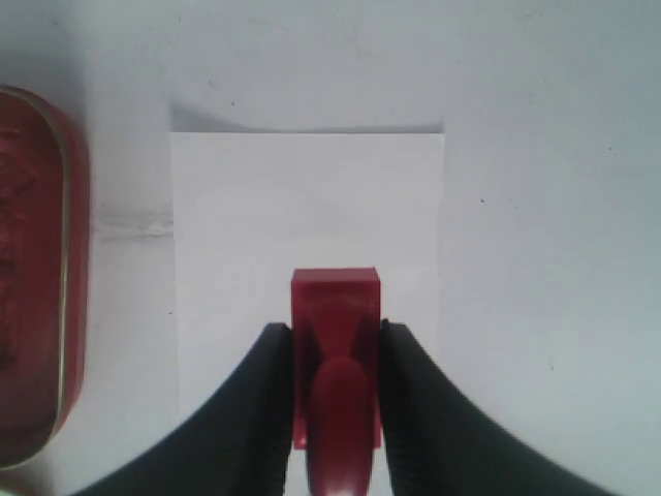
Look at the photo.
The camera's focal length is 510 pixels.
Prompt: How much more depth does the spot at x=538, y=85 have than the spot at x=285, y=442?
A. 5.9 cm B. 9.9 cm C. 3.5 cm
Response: B

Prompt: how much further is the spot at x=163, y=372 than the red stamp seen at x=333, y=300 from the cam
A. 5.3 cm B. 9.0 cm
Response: B

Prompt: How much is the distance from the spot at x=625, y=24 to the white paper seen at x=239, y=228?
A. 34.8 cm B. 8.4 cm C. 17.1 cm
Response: C

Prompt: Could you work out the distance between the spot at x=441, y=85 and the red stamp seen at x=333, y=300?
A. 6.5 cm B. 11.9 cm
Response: B

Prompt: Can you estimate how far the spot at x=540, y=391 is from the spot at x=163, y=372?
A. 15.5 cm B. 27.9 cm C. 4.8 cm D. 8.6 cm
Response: A

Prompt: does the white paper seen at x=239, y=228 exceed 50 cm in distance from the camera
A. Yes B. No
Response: B

